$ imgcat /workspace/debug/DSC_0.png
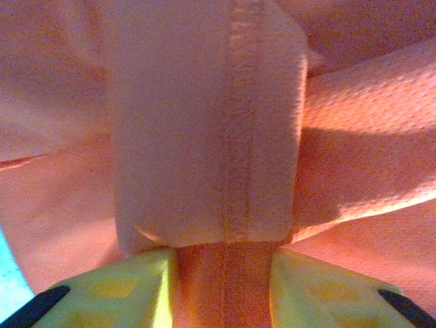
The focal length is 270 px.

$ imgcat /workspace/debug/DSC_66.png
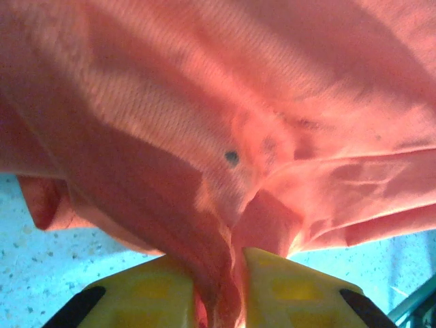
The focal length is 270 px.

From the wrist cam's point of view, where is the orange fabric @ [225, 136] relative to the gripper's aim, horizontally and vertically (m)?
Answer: right 0.001 metres and up 0.036 metres
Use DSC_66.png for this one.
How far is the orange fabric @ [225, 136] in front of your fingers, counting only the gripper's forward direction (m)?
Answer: ~0.028 metres
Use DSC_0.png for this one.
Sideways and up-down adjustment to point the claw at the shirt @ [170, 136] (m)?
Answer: left 0.017 metres and up 0.042 metres
